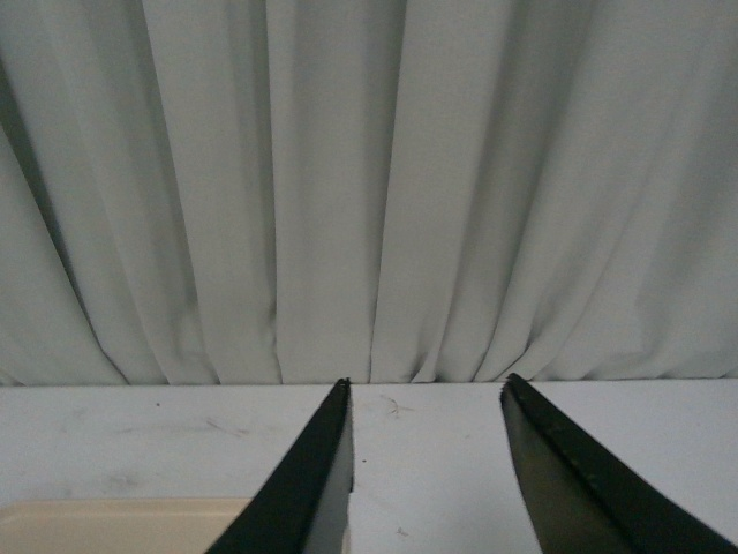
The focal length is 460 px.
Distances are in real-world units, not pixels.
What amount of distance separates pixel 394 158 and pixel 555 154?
12.2cm

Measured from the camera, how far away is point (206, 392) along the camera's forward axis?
51.5 cm

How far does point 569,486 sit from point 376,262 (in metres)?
0.34

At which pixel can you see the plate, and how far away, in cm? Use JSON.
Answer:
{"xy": [117, 523], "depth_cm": 37.5}

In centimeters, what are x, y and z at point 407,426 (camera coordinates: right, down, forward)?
(3.9, 14.9, 47.5)

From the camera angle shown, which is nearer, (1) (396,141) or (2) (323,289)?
(1) (396,141)

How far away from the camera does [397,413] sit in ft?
1.61

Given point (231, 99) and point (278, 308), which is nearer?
point (231, 99)

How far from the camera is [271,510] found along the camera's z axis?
0.07 metres

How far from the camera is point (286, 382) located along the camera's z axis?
0.52 metres

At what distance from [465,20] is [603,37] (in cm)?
9.3

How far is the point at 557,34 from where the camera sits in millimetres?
316

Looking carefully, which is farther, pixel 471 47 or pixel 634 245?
pixel 634 245

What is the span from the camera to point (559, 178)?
356mm

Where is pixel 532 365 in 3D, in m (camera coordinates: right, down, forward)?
(0.176, 0.090, 0.497)

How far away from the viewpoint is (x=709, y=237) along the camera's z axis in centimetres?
40.3

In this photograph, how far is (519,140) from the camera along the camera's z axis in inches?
14.27

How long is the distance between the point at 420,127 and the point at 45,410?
0.49 m
